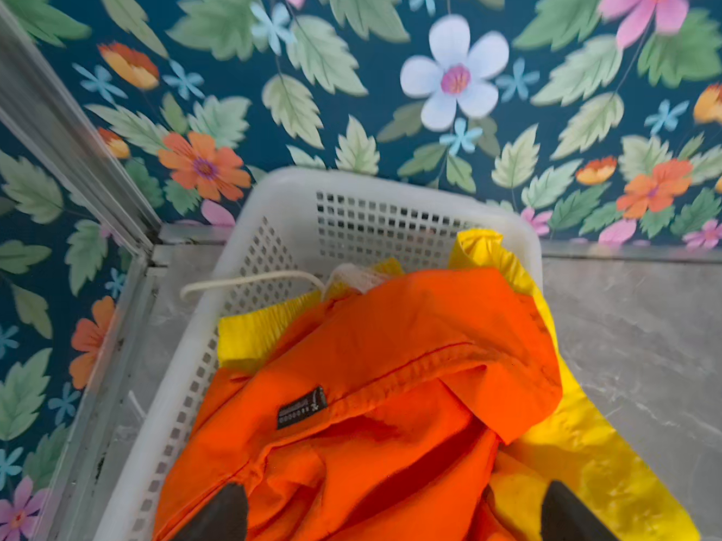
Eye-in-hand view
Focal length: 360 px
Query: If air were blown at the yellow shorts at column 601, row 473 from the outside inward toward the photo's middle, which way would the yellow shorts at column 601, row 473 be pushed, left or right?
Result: left
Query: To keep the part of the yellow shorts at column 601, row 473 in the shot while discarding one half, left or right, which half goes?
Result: left
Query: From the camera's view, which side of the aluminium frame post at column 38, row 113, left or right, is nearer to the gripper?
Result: right
